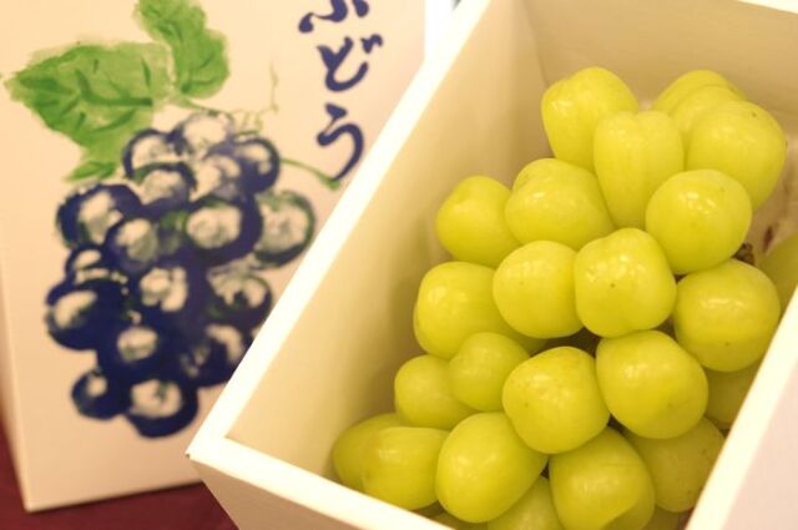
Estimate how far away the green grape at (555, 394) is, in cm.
44.0
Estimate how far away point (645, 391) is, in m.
0.435
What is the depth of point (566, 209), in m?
0.475
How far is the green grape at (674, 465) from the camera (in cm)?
47.2
